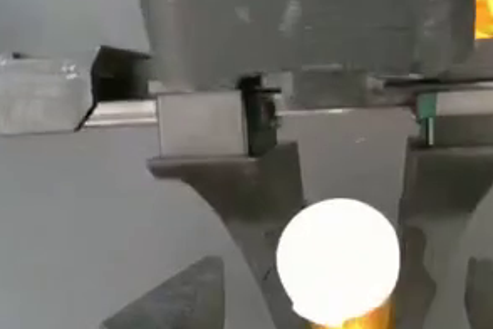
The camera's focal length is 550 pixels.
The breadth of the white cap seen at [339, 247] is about 27 mm.
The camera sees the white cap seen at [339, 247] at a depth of 117 mm.
